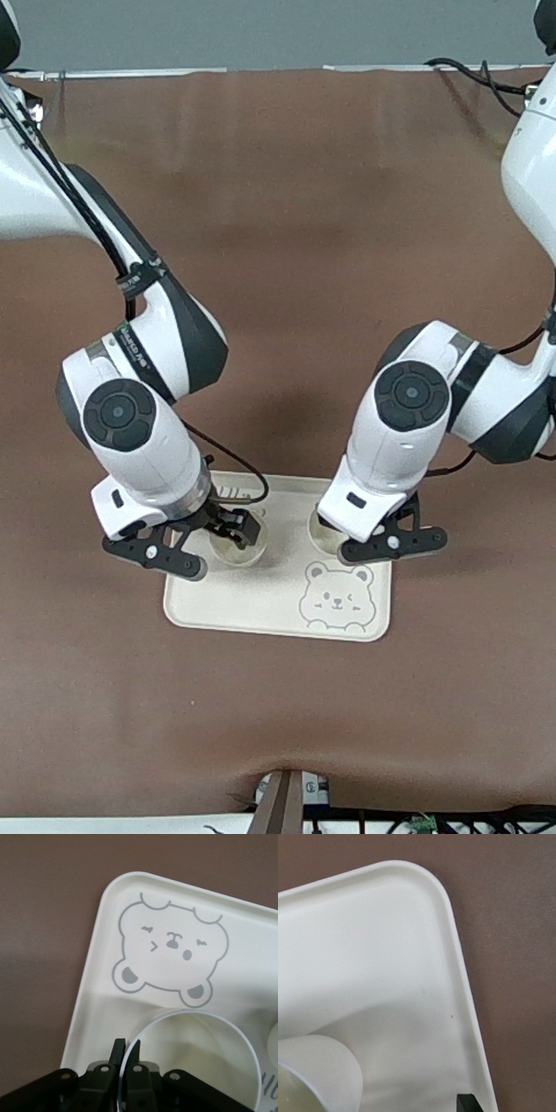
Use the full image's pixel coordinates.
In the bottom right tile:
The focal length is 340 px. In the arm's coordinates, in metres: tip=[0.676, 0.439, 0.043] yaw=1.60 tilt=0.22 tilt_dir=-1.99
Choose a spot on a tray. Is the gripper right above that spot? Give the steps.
Tray: pixel (360, 942)
Spot straight below the gripper: (357, 1100)
Gap right in the picture ~ -0.007 m
Gap up in the picture ~ 0.080 m
Picture right, in the arm's axes = (cos(yaw), sin(yaw)) = (cos(1.60), sin(1.60)) = (-0.029, 1.000)
Picture up, in the arm's axes = (-sin(yaw), cos(yaw)) = (-1.000, -0.029)
Move = gap right * picture right + gap up * picture up = -0.007 * (-0.029, 1.000) + 0.080 * (-1.000, -0.029) = (-0.080, -0.009) m
Target = tip + move = (0.676, 0.439) + (-0.080, -0.009) = (0.596, 0.430) m
Distance to move = sqrt((-0.080)**2 + (-0.009)**2) = 0.081 m
Lined up (within 0.02 m)? 0.081 >= 0.02, so no
